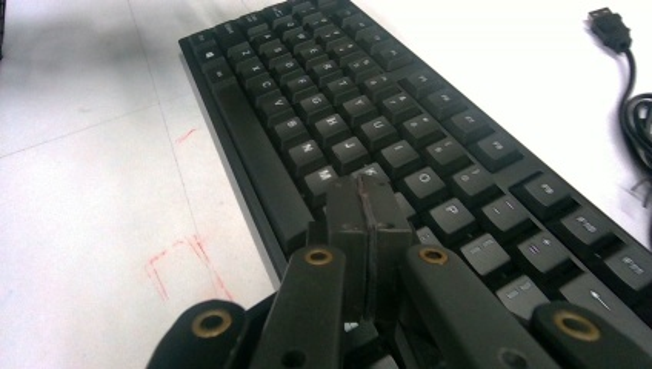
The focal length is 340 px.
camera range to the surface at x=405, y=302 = 2.9 inches
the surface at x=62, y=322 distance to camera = 5.6 inches
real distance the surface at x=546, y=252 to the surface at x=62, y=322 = 7.8 inches
